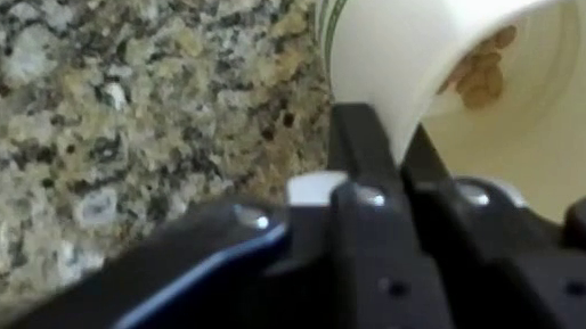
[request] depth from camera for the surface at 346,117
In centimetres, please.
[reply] Maybe 16.1 centimetres.
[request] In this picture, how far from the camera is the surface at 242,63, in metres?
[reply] 0.290 metres, roughly.
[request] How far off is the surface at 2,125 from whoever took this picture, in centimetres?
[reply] 25.5 centimetres or so.
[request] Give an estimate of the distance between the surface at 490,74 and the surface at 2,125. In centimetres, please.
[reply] It comes to 14.6 centimetres.
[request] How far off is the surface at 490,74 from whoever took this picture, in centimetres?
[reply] The depth is 23.1 centimetres.
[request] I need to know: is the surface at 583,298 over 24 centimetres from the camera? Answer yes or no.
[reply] no
